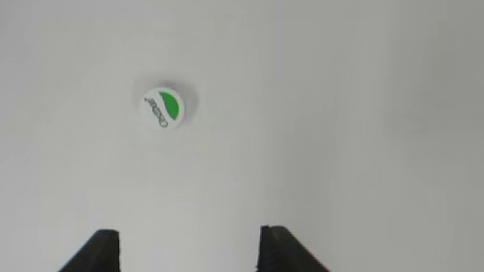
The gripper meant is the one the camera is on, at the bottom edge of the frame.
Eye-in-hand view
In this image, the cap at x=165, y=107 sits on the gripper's left.
